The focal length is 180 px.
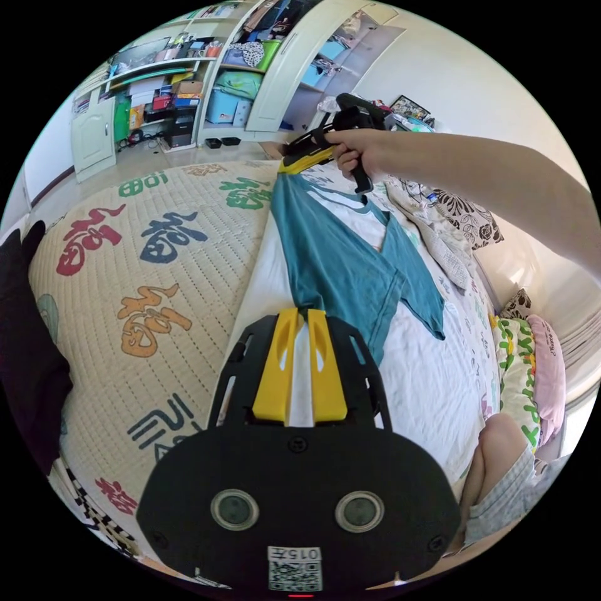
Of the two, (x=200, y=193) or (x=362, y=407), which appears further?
(x=200, y=193)

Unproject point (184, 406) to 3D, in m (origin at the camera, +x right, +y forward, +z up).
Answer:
(-0.086, 0.098, -0.073)

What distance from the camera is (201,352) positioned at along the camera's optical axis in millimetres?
120

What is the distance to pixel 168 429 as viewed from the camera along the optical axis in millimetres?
86

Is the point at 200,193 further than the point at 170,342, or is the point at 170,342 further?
the point at 200,193

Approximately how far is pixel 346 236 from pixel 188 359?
27.1 cm

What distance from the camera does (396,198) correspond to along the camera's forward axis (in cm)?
54.5

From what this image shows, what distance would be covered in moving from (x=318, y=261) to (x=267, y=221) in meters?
0.091

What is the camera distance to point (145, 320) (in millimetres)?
110

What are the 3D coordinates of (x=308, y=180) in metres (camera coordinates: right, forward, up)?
(0.013, 0.335, 0.281)

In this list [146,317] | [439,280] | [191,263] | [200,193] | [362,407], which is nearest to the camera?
[362,407]

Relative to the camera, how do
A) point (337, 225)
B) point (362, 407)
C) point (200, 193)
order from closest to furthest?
1. point (362, 407)
2. point (200, 193)
3. point (337, 225)

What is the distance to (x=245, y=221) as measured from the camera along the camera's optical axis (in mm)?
202

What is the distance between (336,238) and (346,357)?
0.215 m

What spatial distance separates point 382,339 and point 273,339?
0.166 metres

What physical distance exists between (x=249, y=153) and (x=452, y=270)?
67.73 inches

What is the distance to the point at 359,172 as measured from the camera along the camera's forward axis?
0.765 ft

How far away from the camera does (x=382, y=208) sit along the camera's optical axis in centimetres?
44.2

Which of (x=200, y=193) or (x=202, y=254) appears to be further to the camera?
(x=200, y=193)

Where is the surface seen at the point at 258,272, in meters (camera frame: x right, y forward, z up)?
(-0.045, 0.173, 0.034)

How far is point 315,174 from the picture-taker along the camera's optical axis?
0.372 m

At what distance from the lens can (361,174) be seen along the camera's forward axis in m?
0.234

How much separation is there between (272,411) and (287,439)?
1.6 cm
